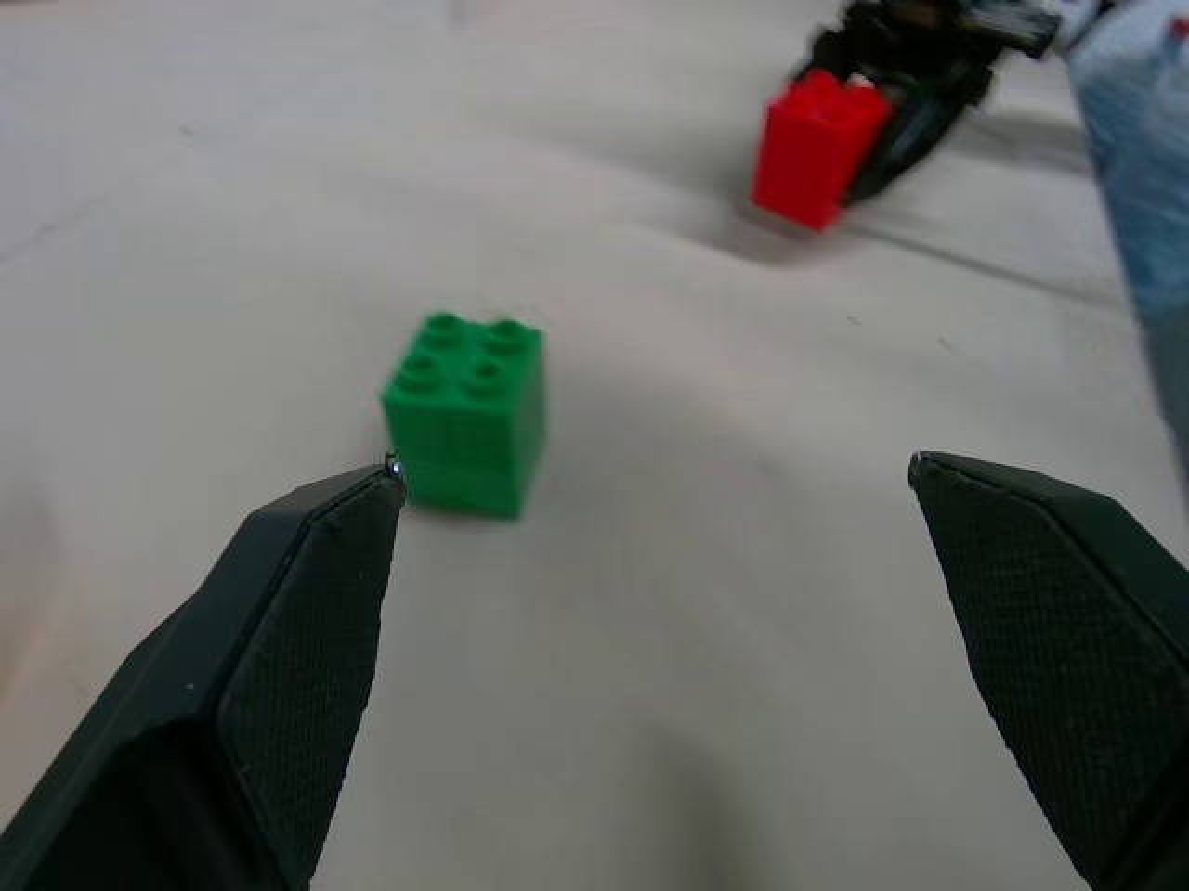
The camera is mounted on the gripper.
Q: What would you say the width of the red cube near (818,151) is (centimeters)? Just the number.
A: 3.6
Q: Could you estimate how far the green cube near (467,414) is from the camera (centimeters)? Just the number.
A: 15.7
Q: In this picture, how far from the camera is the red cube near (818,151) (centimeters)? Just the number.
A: 24.4
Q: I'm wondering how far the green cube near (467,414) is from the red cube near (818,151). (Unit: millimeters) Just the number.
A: 163
